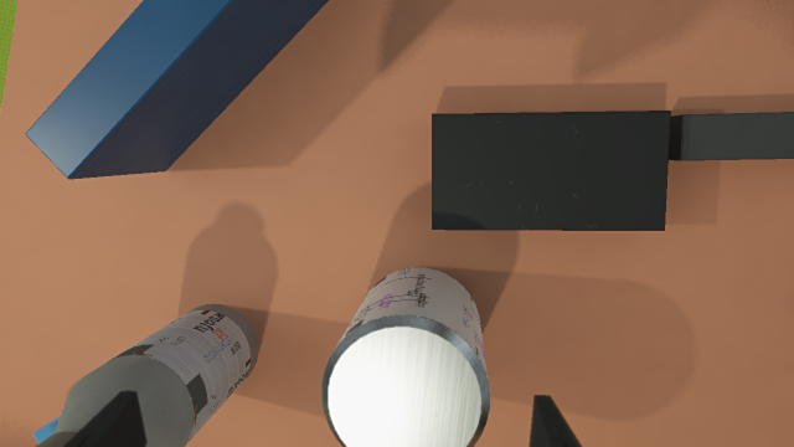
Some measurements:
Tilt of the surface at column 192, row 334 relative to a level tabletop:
90 deg
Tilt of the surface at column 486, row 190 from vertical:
90 deg
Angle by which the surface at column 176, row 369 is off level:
90 deg
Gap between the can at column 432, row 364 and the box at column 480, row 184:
1.1 inches
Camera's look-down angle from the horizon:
81 deg
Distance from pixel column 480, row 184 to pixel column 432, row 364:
4.2 inches
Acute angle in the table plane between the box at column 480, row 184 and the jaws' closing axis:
1 deg
